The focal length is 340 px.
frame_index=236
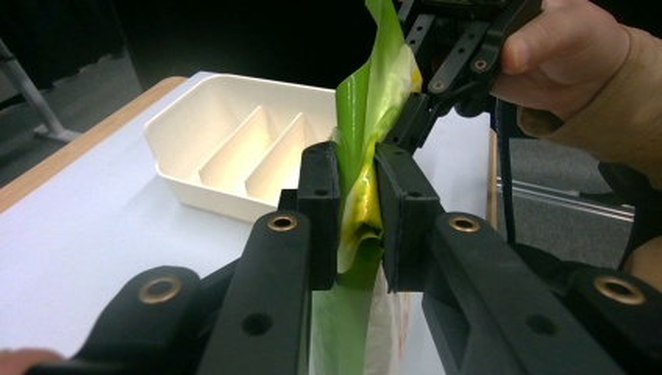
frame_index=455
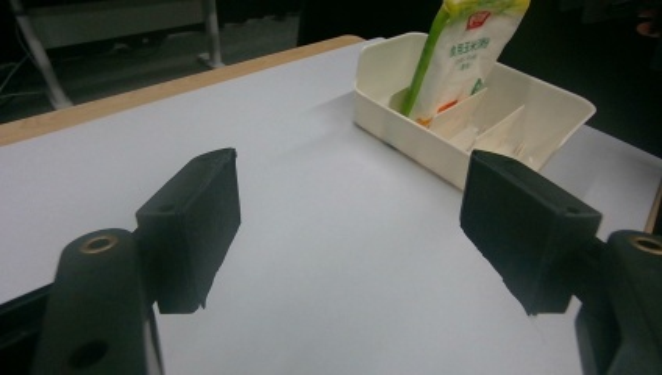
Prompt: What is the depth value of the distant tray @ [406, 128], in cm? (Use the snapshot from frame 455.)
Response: Roughly 37.2 centimetres.

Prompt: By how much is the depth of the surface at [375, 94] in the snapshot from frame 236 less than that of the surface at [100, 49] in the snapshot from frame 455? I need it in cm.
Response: 170.8 centimetres.

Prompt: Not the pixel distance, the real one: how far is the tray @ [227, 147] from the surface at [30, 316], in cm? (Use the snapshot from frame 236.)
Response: Roughly 22.4 centimetres.

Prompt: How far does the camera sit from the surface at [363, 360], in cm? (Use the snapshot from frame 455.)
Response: Roughly 22.7 centimetres.

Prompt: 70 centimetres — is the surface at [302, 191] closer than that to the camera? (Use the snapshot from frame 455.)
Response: Yes.

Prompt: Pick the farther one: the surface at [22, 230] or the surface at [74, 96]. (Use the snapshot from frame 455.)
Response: The surface at [74, 96].

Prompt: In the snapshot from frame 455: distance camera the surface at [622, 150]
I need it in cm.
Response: Roughly 48.0 centimetres.

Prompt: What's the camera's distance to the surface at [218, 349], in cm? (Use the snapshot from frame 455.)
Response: Roughly 22.0 centimetres.

